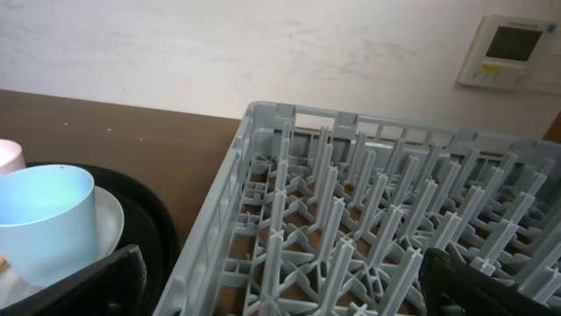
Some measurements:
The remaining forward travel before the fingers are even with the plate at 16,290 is 98 mm.
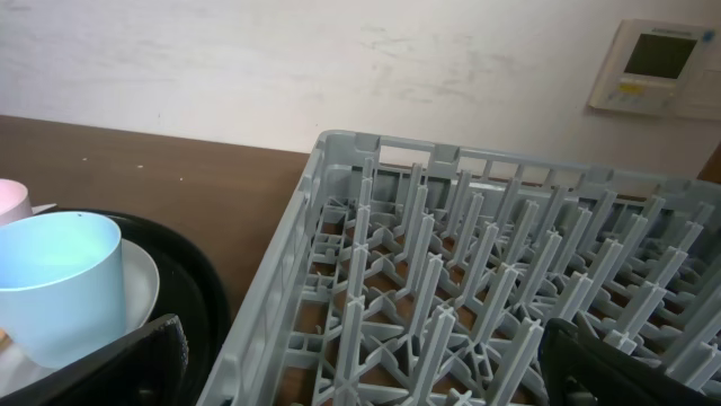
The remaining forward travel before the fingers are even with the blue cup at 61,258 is 142 mm.
